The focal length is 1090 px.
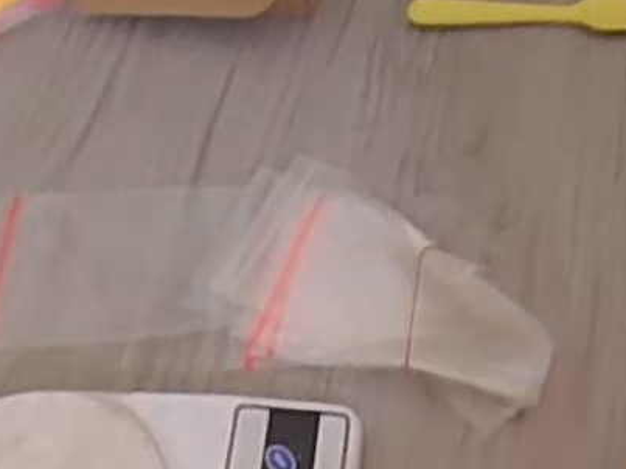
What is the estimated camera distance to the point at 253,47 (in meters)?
0.689

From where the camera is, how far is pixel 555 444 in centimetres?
52.1

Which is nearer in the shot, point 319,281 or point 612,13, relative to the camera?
point 319,281

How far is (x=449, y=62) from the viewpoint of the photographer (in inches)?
26.54

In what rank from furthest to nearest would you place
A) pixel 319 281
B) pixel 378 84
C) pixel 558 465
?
pixel 378 84 > pixel 319 281 > pixel 558 465

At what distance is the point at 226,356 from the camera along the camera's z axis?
572 mm

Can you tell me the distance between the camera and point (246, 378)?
0.570 metres

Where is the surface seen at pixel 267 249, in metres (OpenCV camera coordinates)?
(-0.023, 0.008, 0.593)

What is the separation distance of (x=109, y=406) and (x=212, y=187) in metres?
0.151

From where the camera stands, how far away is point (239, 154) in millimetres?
641

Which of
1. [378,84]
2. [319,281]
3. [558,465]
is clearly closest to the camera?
[558,465]

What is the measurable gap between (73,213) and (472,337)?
0.798ft

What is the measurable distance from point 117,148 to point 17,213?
67mm

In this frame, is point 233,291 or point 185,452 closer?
point 185,452

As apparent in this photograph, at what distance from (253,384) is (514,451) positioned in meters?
0.138

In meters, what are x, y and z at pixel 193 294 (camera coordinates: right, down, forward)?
(-0.062, 0.031, 0.587)

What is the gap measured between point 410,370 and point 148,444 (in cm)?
12.8

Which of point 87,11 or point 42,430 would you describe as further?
point 87,11

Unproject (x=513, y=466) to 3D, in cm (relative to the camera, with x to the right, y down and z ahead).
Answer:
(9.5, 11.0, 51.7)

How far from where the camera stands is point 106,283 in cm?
60.9

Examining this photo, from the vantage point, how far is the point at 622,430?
52.2 cm

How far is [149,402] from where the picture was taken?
538 millimetres

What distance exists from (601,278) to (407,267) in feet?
0.342
